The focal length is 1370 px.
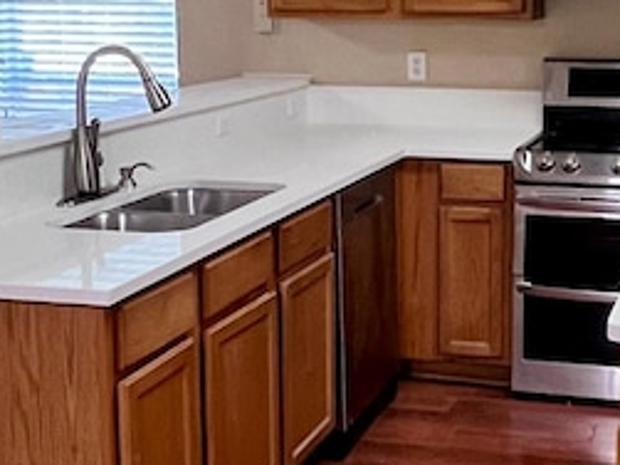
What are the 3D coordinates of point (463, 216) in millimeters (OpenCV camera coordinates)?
(524, -56, 4691)

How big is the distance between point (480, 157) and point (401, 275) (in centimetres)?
51

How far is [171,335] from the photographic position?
2.92 meters

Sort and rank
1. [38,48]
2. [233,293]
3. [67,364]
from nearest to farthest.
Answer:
1. [67,364]
2. [233,293]
3. [38,48]

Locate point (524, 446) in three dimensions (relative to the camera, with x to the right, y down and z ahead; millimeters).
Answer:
(663, 662, 4183)

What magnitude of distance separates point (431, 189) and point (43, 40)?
1965 mm

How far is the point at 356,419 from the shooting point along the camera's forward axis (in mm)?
4255

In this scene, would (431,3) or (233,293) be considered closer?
(233,293)

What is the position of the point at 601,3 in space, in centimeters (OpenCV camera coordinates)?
(107, -84, 499)

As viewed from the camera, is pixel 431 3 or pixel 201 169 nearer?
pixel 201 169

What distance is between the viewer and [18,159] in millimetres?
3346

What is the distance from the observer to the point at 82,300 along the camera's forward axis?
2.61 m

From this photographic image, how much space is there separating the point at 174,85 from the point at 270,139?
0.84 m

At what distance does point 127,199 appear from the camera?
3.65 meters

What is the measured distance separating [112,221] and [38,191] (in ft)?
0.62

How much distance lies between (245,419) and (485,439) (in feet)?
3.83

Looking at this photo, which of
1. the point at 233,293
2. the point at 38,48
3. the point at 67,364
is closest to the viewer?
the point at 67,364

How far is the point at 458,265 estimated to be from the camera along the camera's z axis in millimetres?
4726

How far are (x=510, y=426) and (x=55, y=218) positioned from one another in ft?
5.74

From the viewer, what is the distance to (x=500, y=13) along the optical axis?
4.90 meters

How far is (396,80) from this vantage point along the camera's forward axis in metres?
5.34

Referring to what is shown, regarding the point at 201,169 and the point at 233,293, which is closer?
the point at 233,293

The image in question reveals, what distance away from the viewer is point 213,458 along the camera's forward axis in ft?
10.4
